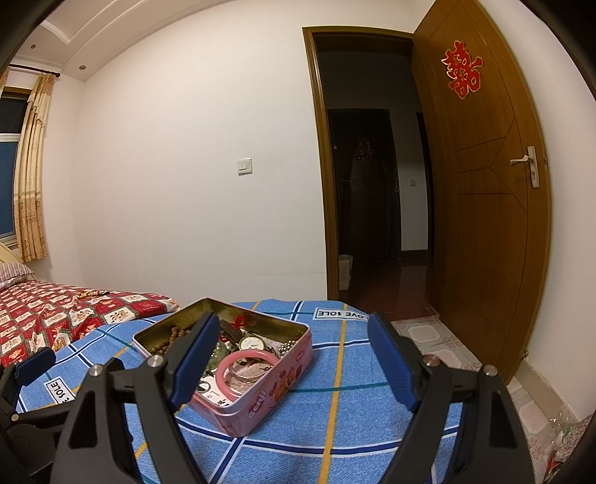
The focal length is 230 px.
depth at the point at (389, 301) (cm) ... 174.7
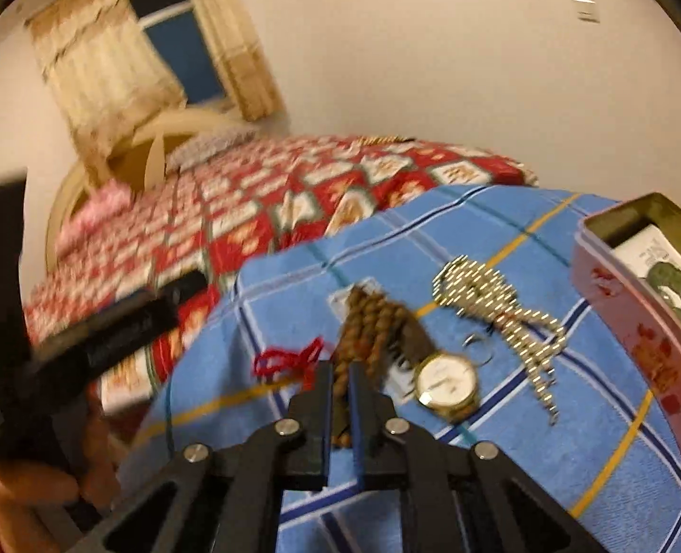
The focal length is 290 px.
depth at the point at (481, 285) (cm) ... 17.6
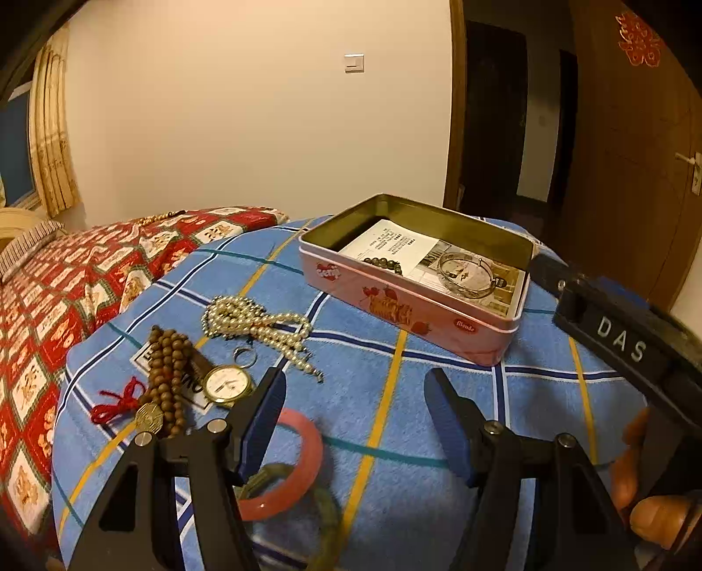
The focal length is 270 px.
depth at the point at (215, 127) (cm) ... 110.1
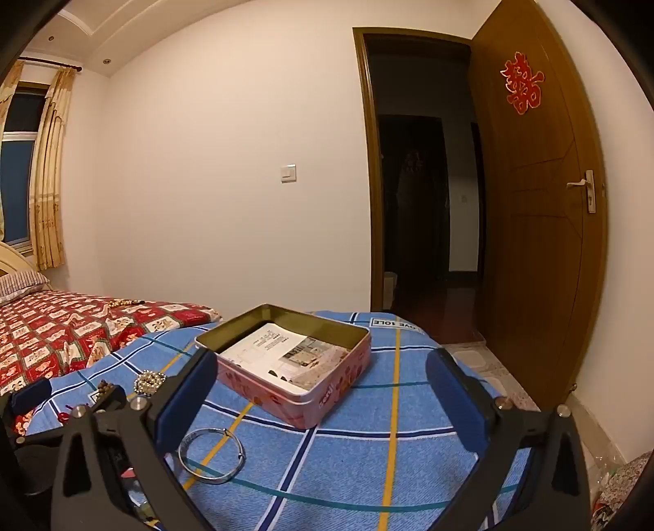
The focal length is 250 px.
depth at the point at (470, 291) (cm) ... 245.2
